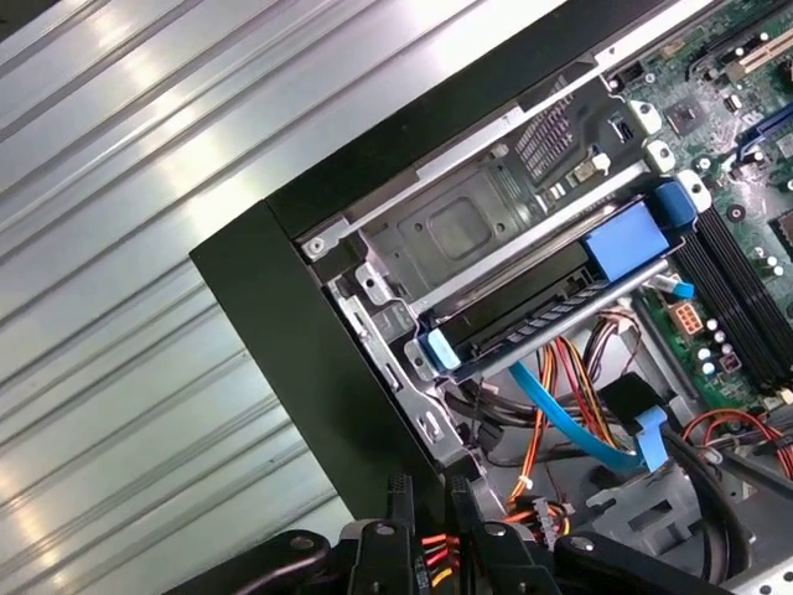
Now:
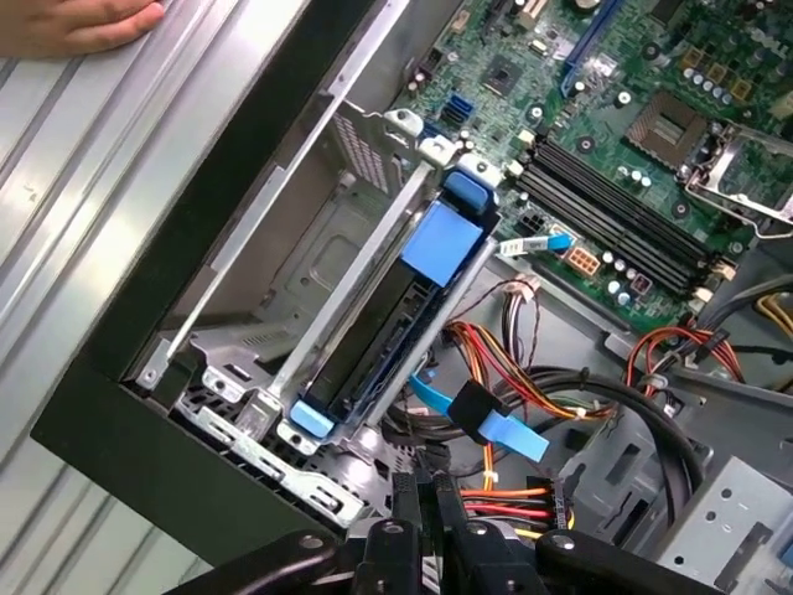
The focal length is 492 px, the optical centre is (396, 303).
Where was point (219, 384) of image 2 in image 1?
[369, 283]
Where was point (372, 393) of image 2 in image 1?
[498, 351]
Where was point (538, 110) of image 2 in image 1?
[706, 162]
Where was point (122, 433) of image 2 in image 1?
[273, 287]
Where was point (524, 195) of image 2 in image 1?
hidden
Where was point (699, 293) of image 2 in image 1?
[784, 393]
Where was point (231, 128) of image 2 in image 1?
[495, 53]
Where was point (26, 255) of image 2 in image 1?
[171, 94]
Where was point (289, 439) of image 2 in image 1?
[412, 359]
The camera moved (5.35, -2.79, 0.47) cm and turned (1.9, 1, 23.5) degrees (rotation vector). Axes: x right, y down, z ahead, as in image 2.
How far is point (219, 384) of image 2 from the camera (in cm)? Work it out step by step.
In image 1: (369, 283)
Lens distortion: small
With the camera's turn undone = (369, 283) rotated by (-1.9, -1, -23.5) degrees = (358, 313)
Disparity in x = 358 - 219 = 139 px
Pixels from centre = 358 - 396 = -38 px
Depth = (focal length × move right - pixels from centre × move ahead) / disparity = (492 × 5.35 - (-38) × 0.47) / 139 = (2632.2 - (-17.86)) / 139 = 2650.06 / 139 = 19.1 cm
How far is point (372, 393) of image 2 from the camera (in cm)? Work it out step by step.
In image 1: (498, 351)
Lens distortion: small
With the camera's turn undone = (498, 351) rotated by (-1.9, -1, -23.5) degrees = (503, 324)
Disparity in x = 503 - 372 = 131 px
Pixels from centre = 503 - 396 = 107 px
Depth = (focal length × move right - pixels from centre × move ahead) / disparity = (492 × 5.35 - 107 × 0.47) / 131 = (2632.2 - 50.29) / 131 = 2581.91 / 131 = 19.7 cm
